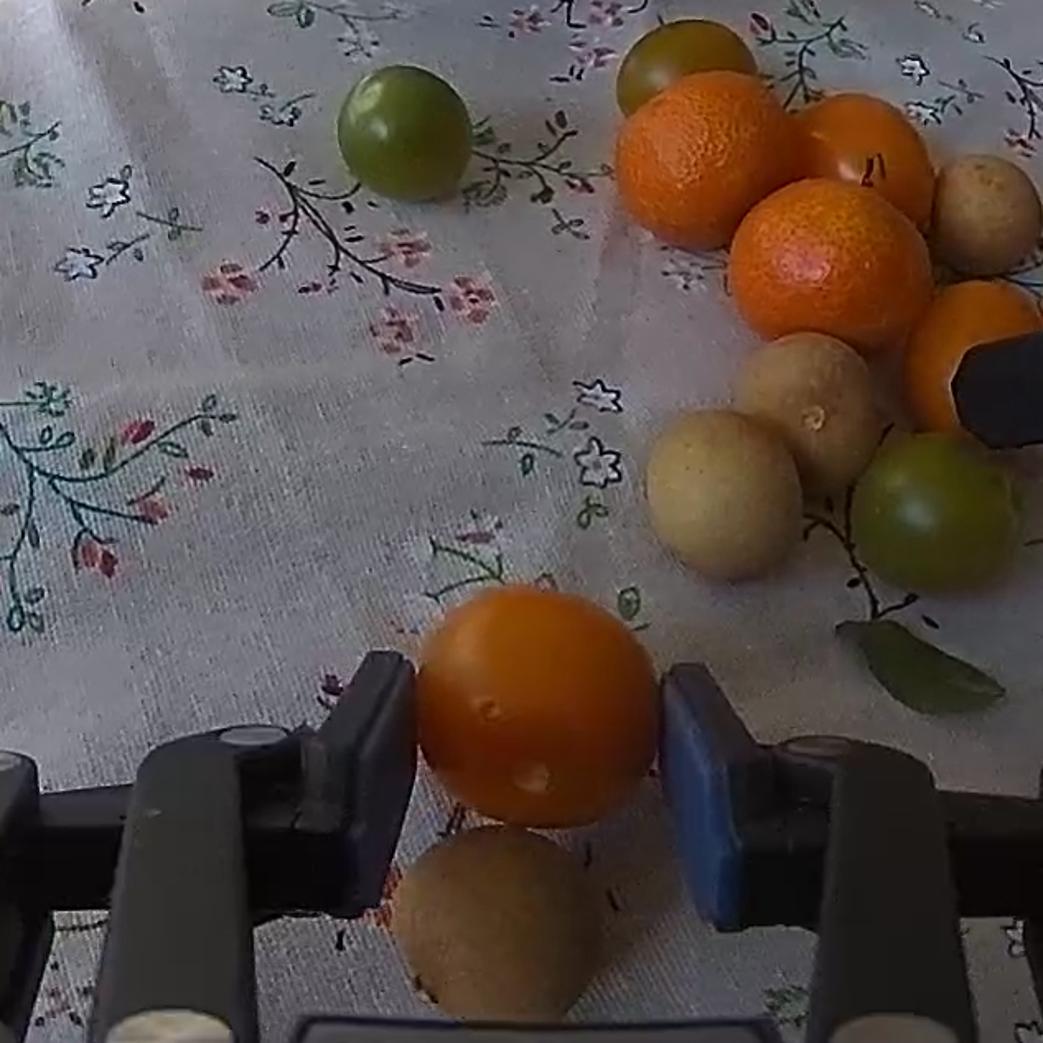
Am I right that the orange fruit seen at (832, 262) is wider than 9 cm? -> No
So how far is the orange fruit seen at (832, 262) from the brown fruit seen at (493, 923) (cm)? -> 13.0 cm
